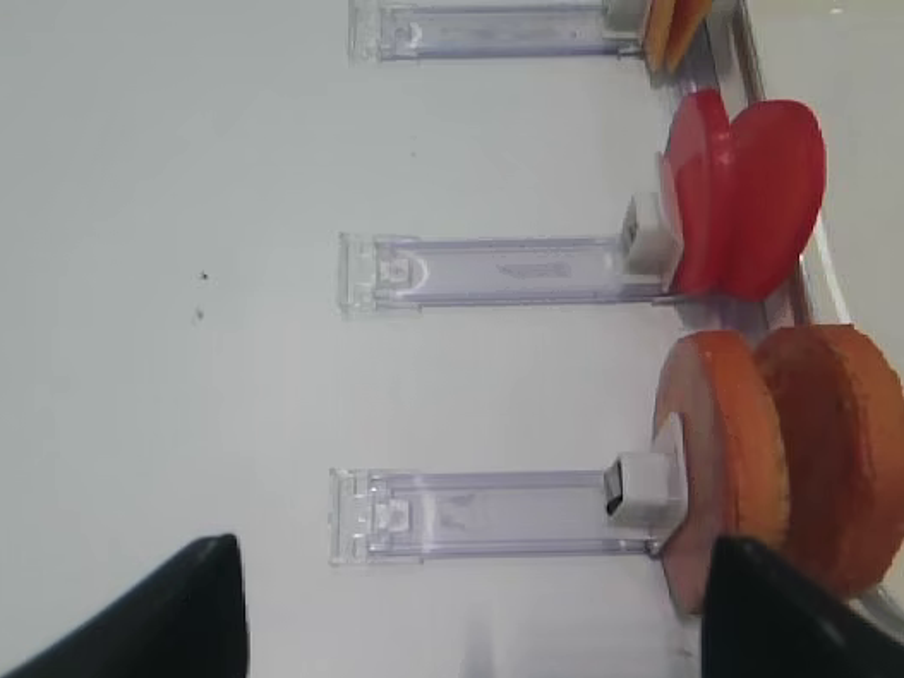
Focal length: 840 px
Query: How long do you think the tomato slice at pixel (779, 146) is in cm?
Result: 7.4
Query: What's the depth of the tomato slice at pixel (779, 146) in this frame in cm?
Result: 31.7
